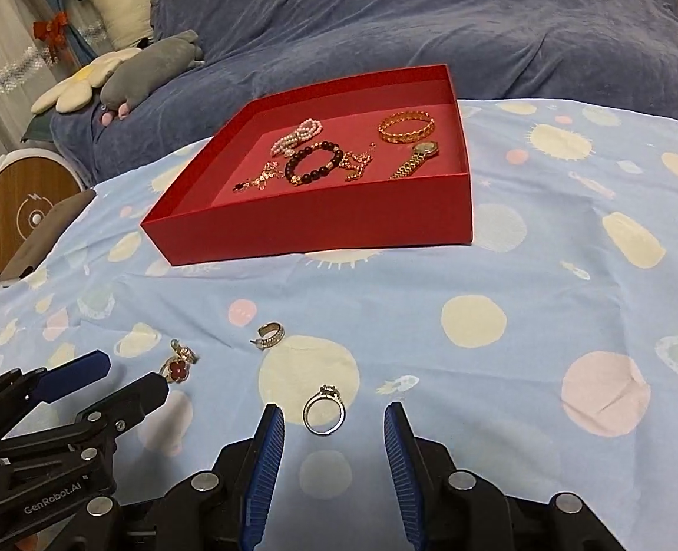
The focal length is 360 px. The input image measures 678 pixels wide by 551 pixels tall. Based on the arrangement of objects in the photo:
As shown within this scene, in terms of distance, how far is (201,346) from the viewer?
0.21 m

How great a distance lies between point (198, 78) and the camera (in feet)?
3.12

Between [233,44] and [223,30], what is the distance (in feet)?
0.47

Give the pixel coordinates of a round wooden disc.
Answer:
[30, 215]

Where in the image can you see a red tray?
(321,229)

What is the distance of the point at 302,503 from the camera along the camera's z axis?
0.444 ft

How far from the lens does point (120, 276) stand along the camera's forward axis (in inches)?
11.97

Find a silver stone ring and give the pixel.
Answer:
[324, 411]

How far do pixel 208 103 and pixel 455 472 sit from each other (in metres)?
1.03

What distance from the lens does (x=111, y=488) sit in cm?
10.1

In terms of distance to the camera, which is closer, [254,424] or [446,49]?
[254,424]

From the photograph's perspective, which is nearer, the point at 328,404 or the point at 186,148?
the point at 328,404

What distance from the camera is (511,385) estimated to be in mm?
149

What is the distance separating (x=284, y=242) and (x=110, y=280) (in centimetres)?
20.1

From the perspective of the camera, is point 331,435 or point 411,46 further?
point 411,46

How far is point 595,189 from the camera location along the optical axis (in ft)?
0.71

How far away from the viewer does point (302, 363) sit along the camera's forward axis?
0.19 meters

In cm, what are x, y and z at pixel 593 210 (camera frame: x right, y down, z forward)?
(17.2, -4.9, 20.0)

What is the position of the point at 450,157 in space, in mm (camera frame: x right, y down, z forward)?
(93, -101, 284)
